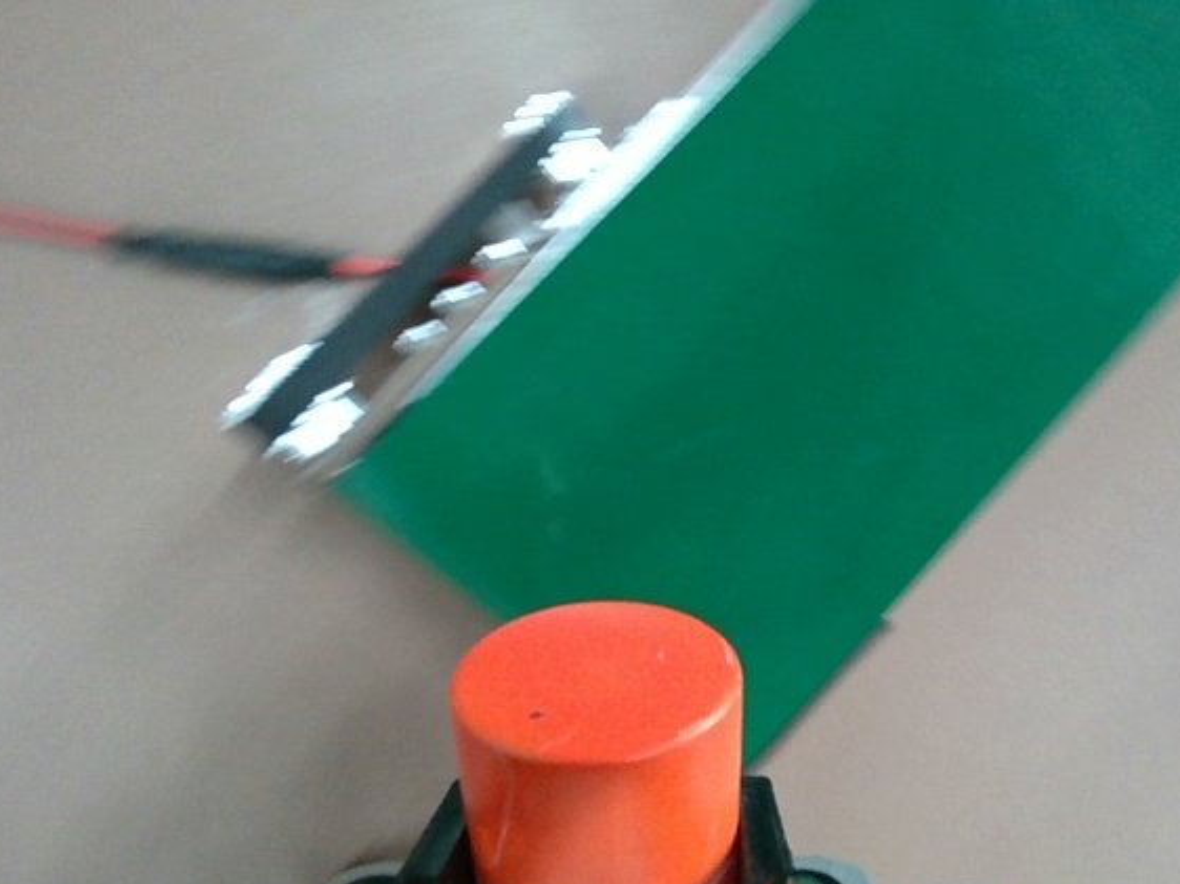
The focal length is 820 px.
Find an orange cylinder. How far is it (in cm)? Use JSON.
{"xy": [595, 708], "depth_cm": 11.7}
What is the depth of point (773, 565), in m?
0.241
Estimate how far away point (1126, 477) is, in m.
0.368
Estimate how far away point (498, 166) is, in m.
0.217
